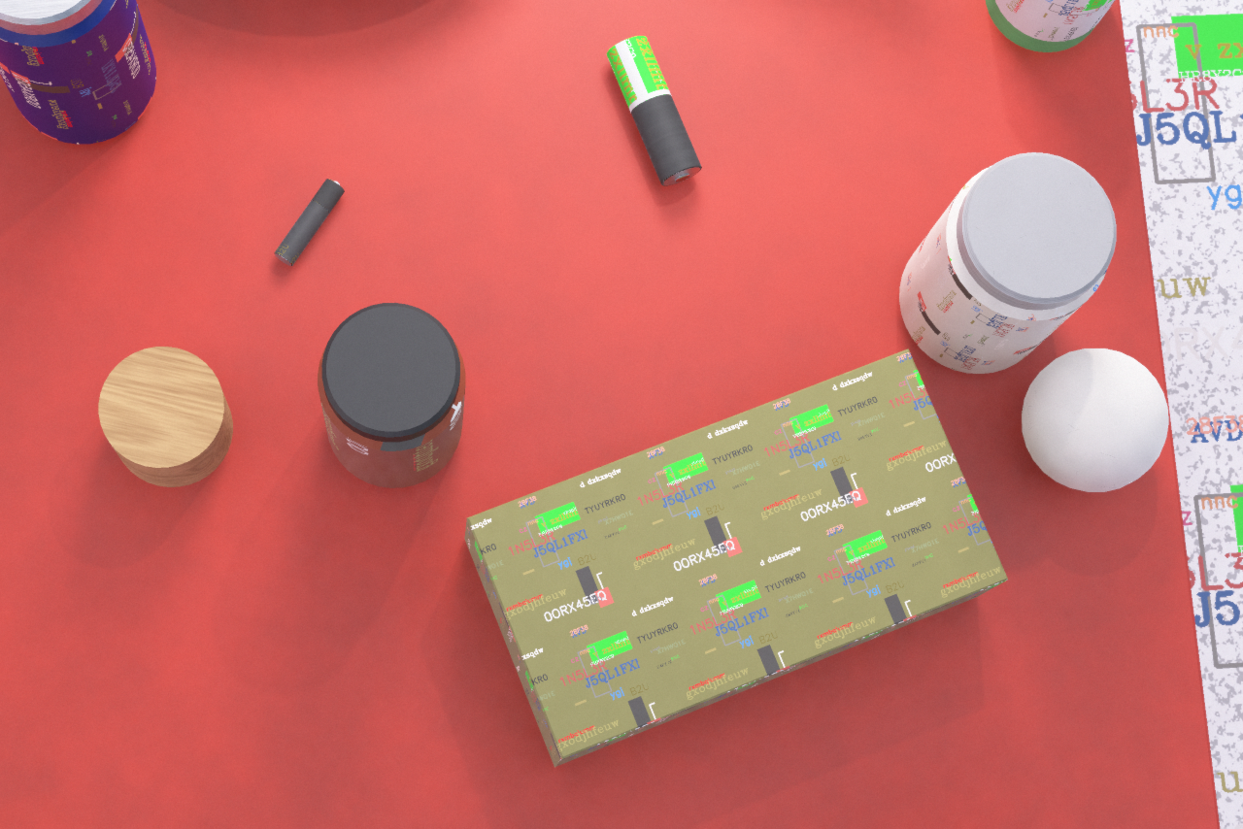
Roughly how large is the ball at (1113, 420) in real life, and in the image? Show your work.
Actual size ≈ 6.5 cm
Endpoints: (1022, 420), (1168, 420)
Size in pixels = 1168 − 1022 = 146 px
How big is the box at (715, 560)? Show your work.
Actual size ≈ 21.6 cm
Endpoints: (506, 644), (958, 463)
Size in pixels = √((958 − 506)² + (644 − 463)²) = 487 px
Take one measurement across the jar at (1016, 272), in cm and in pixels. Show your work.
Actual size ≈ 7.0 cm
Endpoints: (950, 206), (1064, 320)
Size in pixels = √((1064 − 950)² + (320 − 206)²) = 161 px
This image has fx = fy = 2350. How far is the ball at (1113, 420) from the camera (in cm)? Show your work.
Depth = focal length × actual size / size in pixels = 2350 × 6.5 / 146 = 104.6 cm
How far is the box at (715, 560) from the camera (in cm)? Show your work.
Depth = focal length × actual size / size in pixels = 2350 × 21.6 / 487 = 104.2 cm
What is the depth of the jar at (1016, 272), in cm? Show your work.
Depth = focal length × actual size / size in pixels = 2350 × 7.0 / 161 = 102.2 cm
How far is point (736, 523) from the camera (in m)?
1.034
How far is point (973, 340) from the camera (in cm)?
106.0
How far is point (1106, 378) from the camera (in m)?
1.058
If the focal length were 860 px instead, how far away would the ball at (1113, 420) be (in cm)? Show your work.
Depth = focal length × actual size / size in pixels = 860 × 6.5 / 146 = 38.3 cm
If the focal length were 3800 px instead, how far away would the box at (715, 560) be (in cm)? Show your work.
Depth = focal length × actual size / size in pixels = 3800 × 21.6 / 487 = 168.5 cm
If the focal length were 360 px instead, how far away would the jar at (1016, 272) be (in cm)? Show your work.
Depth = focal length × actual size / size in pixels = 360 × 7.0 / 161 = 15.7 cm
